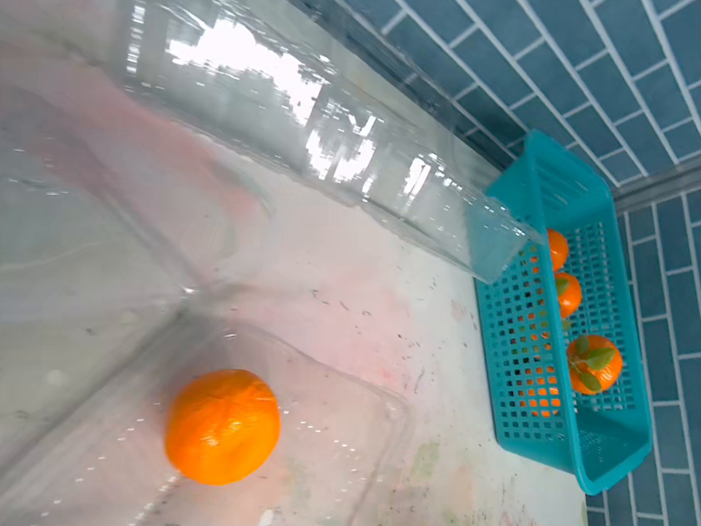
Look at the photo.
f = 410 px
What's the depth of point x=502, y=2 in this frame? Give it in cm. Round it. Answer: 43 centimetres
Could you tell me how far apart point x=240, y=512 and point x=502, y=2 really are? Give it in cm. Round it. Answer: 48 centimetres
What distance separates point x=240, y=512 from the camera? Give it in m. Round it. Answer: 0.26 metres
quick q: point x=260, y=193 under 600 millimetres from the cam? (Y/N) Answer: Y
